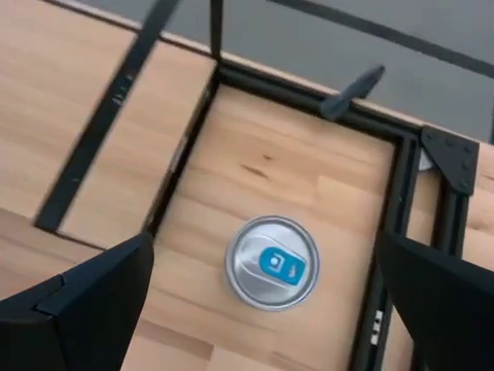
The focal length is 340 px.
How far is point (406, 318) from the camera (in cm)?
9.3
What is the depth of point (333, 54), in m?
1.417
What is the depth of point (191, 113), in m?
0.304
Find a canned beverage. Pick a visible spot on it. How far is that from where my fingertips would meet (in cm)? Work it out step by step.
Where the fingertips would meet: at (270, 244), depth ≈ 10.9 cm
Canned beverage: at (272, 259), depth ≈ 29.9 cm
Ahead = object depth − fingertip depth = 29.9 − 10.9 = 19.0 cm
Right of the fingertips ≈ 2.0 cm
Down from the fingertips ≈ 4.5 cm
Distance = √(ahead² + right² + down²) = √(19.0² + 2.0² + 4.5²) = 19.6 cm
